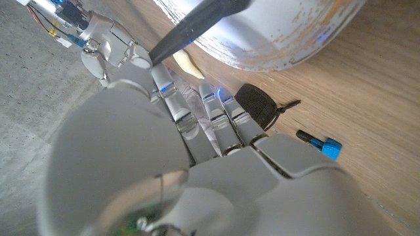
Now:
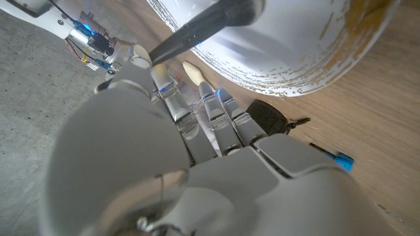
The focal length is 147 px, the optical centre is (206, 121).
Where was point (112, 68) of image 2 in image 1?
[88, 46]
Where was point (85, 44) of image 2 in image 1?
[53, 14]
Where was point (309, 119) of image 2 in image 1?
[299, 101]
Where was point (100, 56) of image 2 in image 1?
[73, 30]
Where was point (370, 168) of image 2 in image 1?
[358, 152]
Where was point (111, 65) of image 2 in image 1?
[87, 42]
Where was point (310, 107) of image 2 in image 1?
[301, 87]
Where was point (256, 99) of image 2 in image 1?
[246, 83]
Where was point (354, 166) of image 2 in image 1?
[342, 152]
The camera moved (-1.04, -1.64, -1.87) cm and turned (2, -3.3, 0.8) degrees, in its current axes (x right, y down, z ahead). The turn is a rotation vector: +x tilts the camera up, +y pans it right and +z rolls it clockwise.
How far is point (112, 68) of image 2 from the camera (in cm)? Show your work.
In image 1: (88, 46)
Lens distortion: small, but non-square pixels can throw off triangulation
Depth: about 36.2 cm
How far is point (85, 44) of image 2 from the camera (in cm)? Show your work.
In image 1: (53, 14)
Lens distortion: small, but non-square pixels can throw off triangulation
Depth: about 29.7 cm
